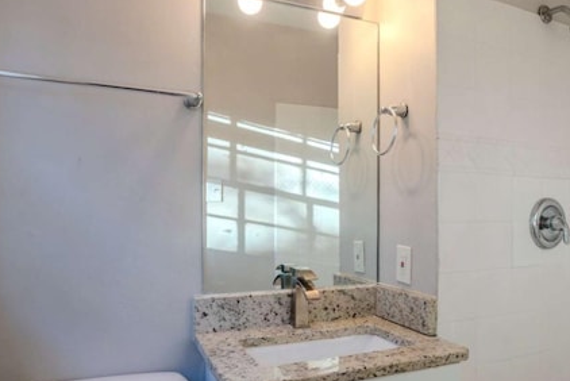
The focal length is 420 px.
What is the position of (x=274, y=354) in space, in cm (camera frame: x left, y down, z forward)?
(3, 51, 130)

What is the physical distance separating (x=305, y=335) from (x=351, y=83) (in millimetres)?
970

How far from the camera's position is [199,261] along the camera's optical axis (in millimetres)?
1416

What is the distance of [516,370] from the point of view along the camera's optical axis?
53.7 inches

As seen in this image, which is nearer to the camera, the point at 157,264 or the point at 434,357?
the point at 434,357

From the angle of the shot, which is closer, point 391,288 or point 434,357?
point 434,357

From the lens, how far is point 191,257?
1.41 metres

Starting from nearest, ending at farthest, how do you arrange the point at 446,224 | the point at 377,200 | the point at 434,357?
the point at 434,357 → the point at 446,224 → the point at 377,200

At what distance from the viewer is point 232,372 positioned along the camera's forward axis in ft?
3.30

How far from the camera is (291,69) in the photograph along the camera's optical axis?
1599 mm

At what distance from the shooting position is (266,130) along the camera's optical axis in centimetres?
154

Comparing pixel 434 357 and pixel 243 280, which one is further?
pixel 243 280

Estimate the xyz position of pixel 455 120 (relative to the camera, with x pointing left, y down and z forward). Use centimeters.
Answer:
(-55, -22, 132)

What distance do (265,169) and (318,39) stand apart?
546 mm

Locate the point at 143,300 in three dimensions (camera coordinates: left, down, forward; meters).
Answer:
(0.43, 0.34, 1.36)

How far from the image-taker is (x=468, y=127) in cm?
133

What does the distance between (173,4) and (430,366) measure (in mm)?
1345

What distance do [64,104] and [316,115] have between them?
32.3 inches

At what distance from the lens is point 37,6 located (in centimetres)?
132

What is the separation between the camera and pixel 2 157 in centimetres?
128

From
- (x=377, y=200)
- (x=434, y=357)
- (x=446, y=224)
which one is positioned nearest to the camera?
(x=434, y=357)

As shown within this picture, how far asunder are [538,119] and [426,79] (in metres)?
0.48

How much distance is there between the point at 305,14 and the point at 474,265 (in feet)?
3.56
